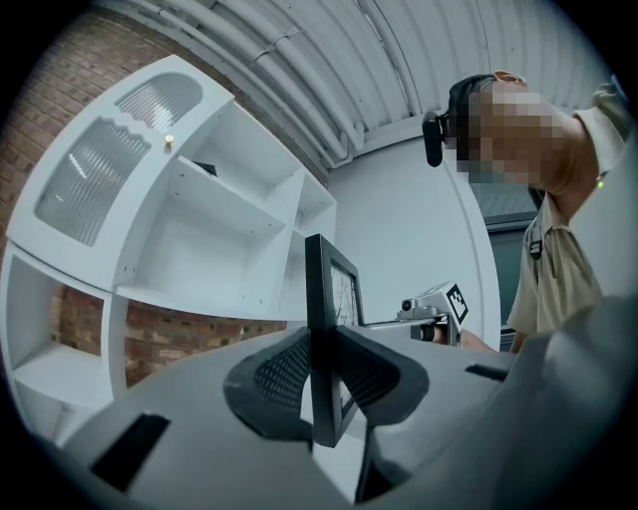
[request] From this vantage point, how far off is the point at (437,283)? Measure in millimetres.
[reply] Estimated at 682 mm.
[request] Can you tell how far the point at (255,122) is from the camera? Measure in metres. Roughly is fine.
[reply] It's 0.43 m away.
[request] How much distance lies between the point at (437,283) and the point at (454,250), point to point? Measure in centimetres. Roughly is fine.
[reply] roughly 21 cm
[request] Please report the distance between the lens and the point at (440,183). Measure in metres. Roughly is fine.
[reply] Close to 0.82 m.
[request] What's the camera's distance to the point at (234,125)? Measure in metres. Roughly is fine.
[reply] Roughly 0.43 m.
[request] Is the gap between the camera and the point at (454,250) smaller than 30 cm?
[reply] No
